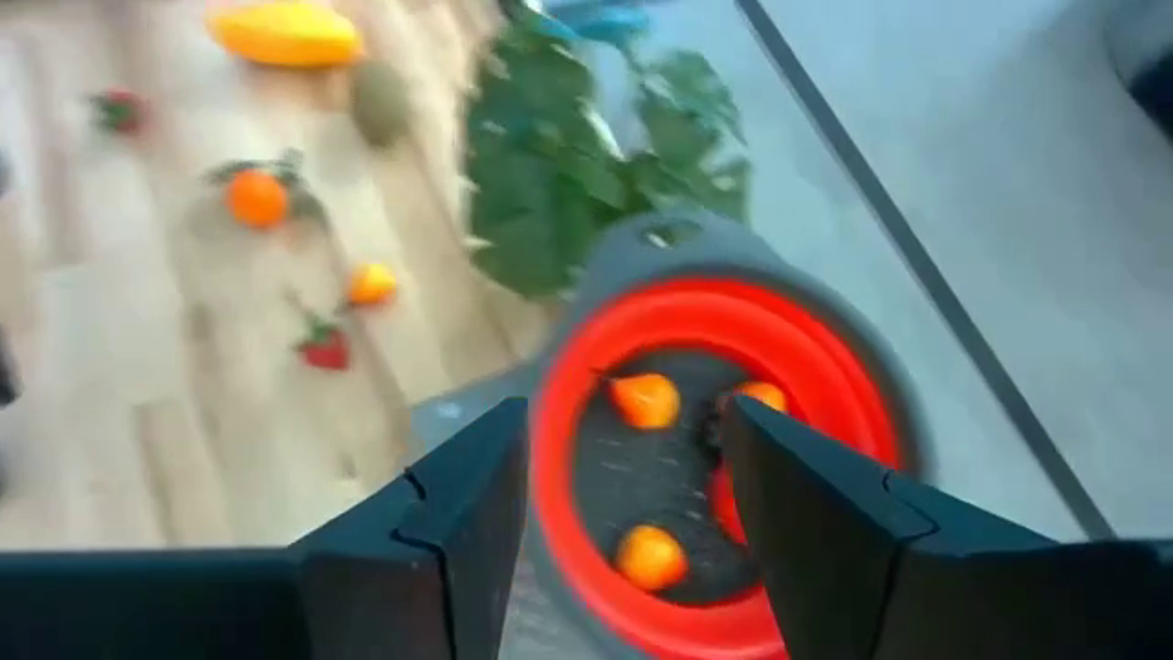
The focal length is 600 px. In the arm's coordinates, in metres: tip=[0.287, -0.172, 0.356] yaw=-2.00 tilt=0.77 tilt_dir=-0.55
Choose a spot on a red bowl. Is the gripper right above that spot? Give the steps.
Red bowl: at (726, 318)
Spot straight below the gripper: (562, 517)
Error right in the image ≈ 0.090 m
Error up in the image ≈ 0.107 m
Image right, in the arm's axes = (cos(yaw), sin(yaw)) = (cos(-2.00), sin(-2.00)) = (-0.416, -0.909)
Image up, in the arm's axes = (-sin(yaw), cos(yaw)) = (0.909, -0.416)
Move = error right · image right + error up · image up = 0.090 · (-0.416, -0.909) + 0.107 · (0.909, -0.416) = (0.060, -0.126) m
New position = tip + move = (0.287, -0.172) + (0.060, -0.126) = (0.347, -0.298) m
Length of the move = √(0.060² + (-0.126)²) = 0.140 m
Lined up (within 0.02 m)? 0.140 ≥ 0.02, so no
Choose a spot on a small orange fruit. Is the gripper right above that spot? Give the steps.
Small orange fruit: at (649, 560)
Spot straight below the gripper: (562, 517)
Error right in the image ≈ 0.047 m
Error up in the image ≈ -0.017 m
Image right, in the arm's axes = (cos(yaw), sin(yaw)) = (cos(-2.00), sin(-2.00)) = (-0.416, -0.909)
Image up, in the arm's axes = (-sin(yaw), cos(yaw)) = (0.909, -0.416)
Move = error right · image right + error up · image up = 0.047 · (-0.416, -0.909) + (-0.017) · (0.909, -0.416) = (-0.035, -0.036) m
New position = tip + move = (0.287, -0.172) + (-0.035, -0.036) = (0.252, -0.208) m
Length of the move = √((-0.035)² + (-0.036)²) = 0.050 m
Lined up (within 0.02 m)? 0.050 ≥ 0.02, so no
